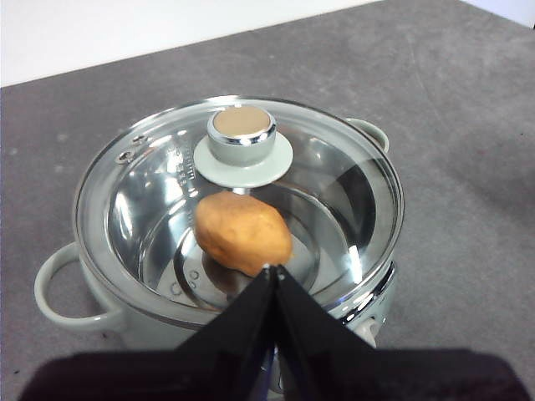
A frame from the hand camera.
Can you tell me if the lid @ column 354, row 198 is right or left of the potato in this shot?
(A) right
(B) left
A
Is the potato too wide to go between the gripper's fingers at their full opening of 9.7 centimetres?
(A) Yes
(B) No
B
